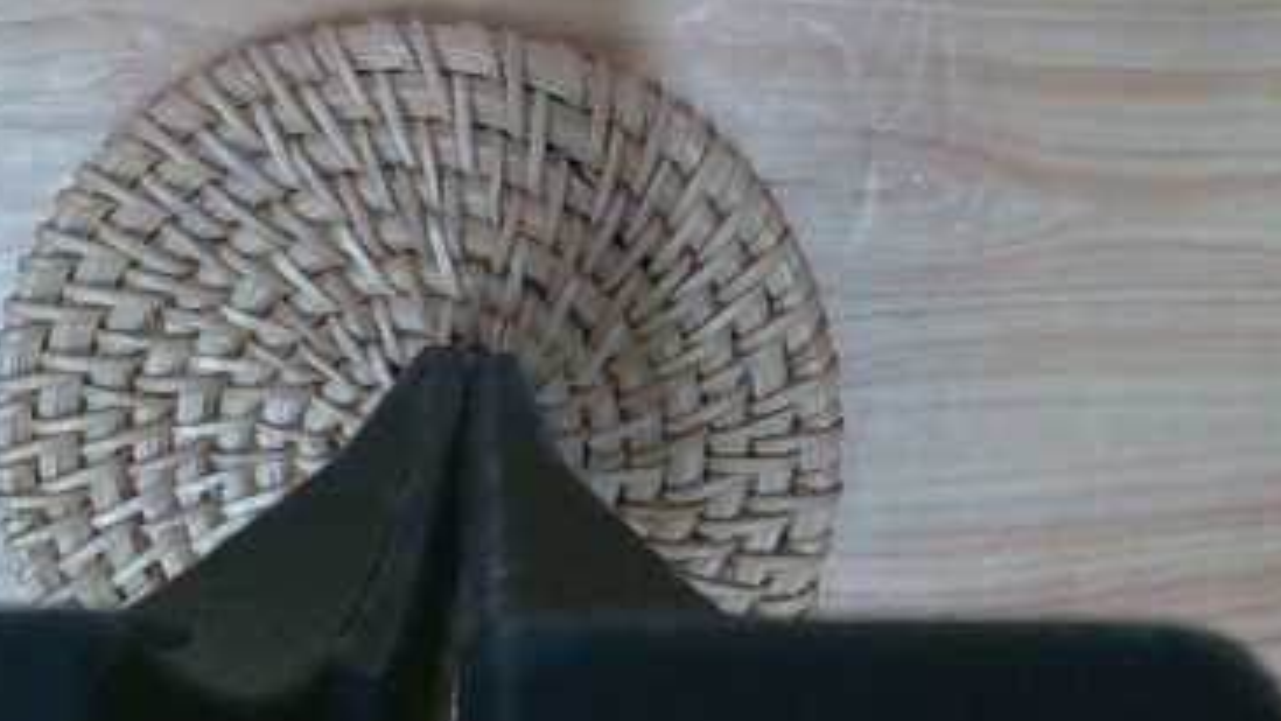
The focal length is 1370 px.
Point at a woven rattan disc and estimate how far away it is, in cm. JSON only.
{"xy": [344, 201], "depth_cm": 15.0}
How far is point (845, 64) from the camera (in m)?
0.151
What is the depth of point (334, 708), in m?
0.064
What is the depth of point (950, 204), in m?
0.155
